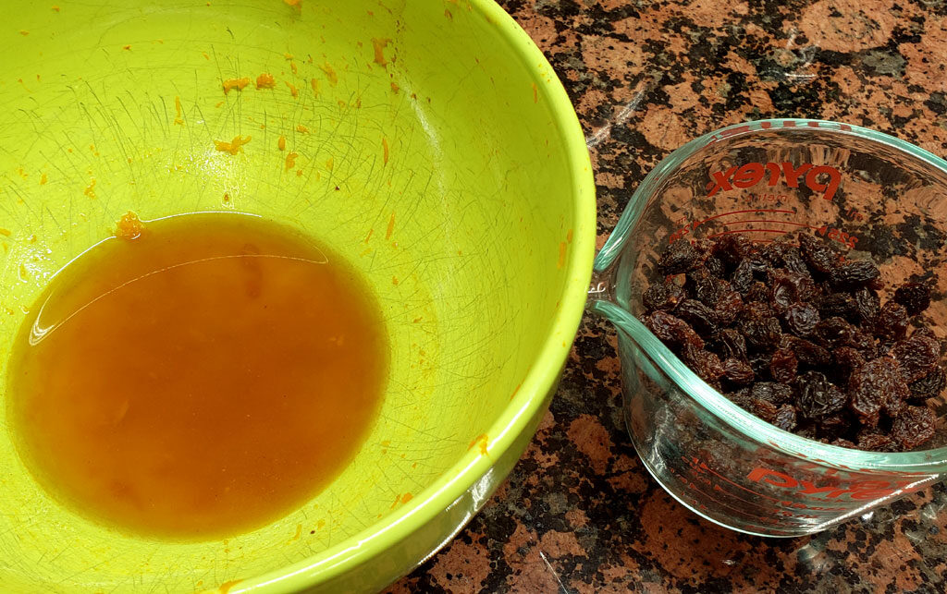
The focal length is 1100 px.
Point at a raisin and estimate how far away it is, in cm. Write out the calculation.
Position in the image: (877, 390)
Opposite edges: (862, 423), (892, 358)
Span in pixels = sqrt((892 - 862)^2 + (423 - 358)^2) = 72 px
Real span: about 1.8 cm
Depth = focal length * real span / span in pixels = 1100 * 1.8 / 72 = 27.5 cm
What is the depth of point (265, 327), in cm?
32.9
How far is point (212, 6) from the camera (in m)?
0.326
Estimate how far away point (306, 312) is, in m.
0.333
